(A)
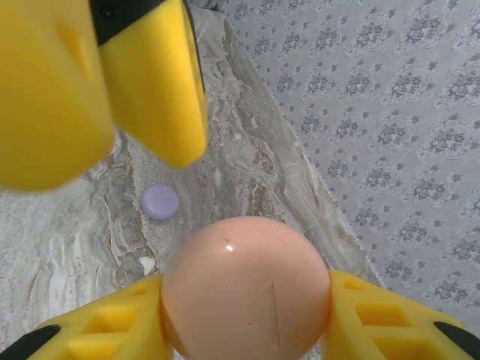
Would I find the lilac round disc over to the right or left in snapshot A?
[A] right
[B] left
B
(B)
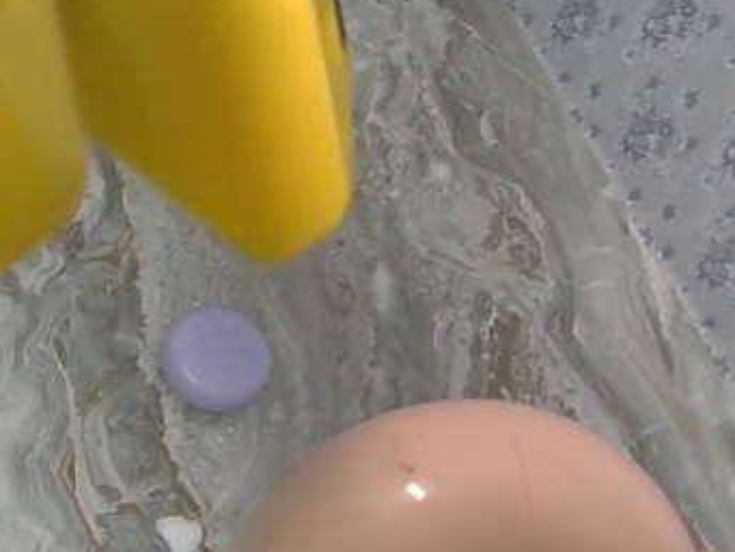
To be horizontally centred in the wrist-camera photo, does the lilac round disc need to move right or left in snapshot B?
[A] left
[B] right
B
